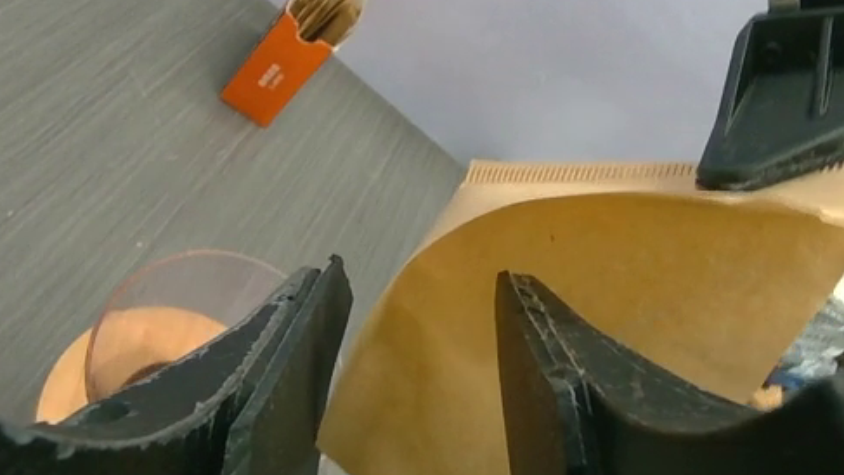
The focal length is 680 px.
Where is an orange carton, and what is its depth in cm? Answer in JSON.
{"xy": [321, 13], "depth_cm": 63.9}
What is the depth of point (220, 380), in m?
0.083
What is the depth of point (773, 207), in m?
0.158
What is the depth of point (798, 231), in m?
0.158
